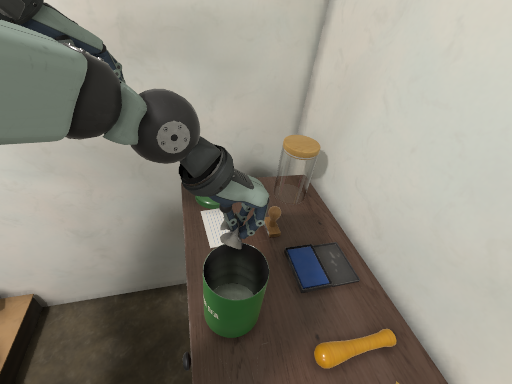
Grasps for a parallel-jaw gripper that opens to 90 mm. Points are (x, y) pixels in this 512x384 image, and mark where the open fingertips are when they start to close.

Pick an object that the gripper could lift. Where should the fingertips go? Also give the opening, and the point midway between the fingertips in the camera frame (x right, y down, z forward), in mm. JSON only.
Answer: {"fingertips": [[347, 336], [360, 364]], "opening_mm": 45, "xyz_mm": [173, 280, 444]}

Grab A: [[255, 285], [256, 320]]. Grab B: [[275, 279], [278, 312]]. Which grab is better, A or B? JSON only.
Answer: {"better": "A", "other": "misses"}

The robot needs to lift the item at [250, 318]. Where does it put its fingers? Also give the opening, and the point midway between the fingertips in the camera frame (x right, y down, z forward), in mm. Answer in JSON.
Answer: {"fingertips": [[201, 315], [225, 291]], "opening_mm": 51, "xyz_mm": [-65, 170, 383]}

